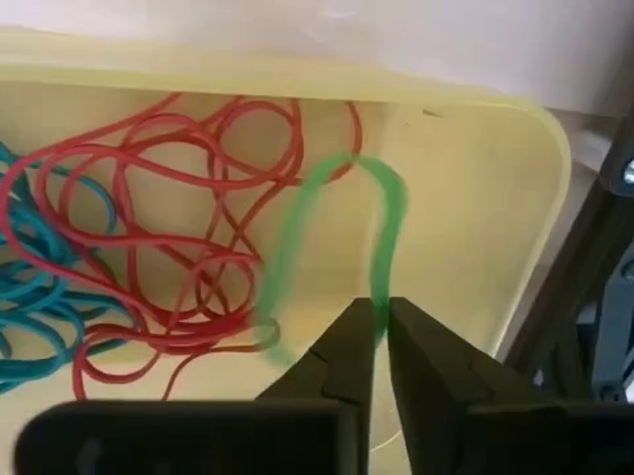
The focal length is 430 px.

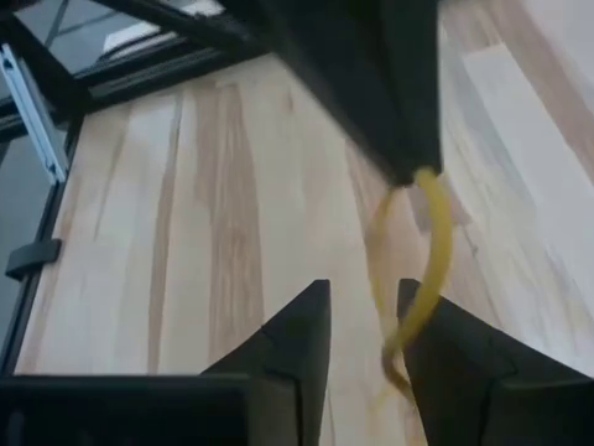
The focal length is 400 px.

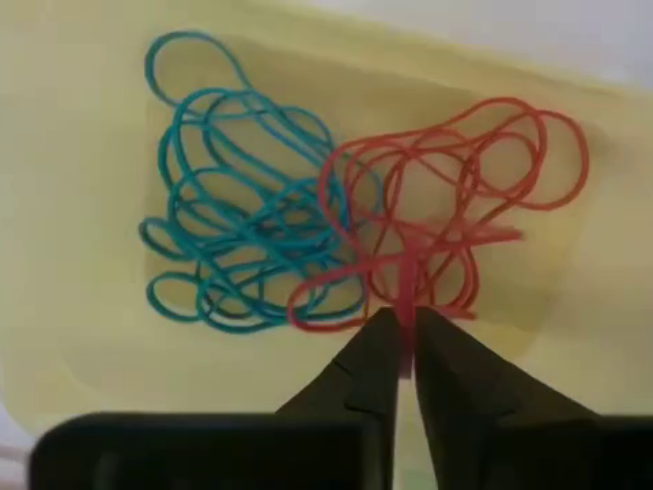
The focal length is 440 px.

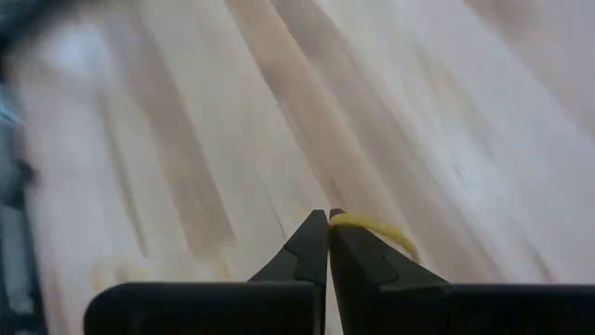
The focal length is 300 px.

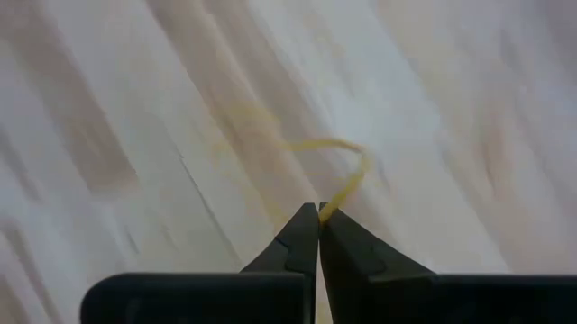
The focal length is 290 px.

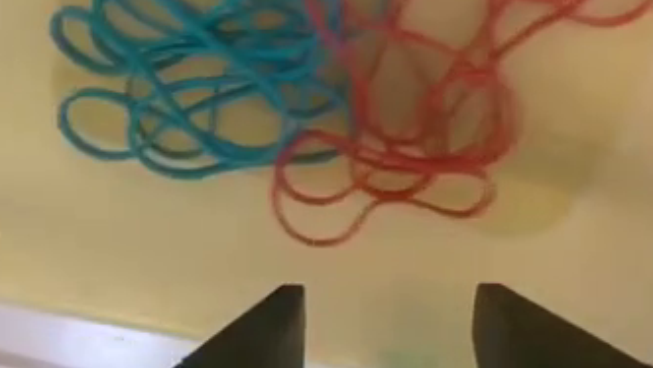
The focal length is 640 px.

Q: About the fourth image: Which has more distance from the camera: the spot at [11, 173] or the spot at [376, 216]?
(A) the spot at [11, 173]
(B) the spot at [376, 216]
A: A
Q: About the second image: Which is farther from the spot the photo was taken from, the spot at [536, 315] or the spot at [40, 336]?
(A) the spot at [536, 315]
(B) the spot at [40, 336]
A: B
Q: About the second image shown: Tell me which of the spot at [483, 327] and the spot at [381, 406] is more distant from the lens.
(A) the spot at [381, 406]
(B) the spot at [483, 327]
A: A
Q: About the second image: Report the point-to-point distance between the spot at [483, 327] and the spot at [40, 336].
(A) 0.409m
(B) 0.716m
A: A
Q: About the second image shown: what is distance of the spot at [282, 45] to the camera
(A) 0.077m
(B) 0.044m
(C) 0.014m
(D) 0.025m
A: A
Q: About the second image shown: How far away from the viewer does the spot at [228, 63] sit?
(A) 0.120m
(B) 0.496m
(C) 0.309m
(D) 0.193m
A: B
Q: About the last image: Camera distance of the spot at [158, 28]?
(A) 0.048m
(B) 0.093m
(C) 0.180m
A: C
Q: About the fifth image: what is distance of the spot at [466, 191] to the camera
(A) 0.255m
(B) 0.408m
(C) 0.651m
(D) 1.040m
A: A
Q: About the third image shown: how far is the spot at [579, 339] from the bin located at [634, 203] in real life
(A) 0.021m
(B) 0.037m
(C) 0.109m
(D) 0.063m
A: D
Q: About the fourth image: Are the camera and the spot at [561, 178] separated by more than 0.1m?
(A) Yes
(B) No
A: A
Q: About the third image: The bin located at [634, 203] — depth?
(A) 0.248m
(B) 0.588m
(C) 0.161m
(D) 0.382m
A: C
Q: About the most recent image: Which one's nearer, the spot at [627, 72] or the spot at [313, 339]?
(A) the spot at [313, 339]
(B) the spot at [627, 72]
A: B
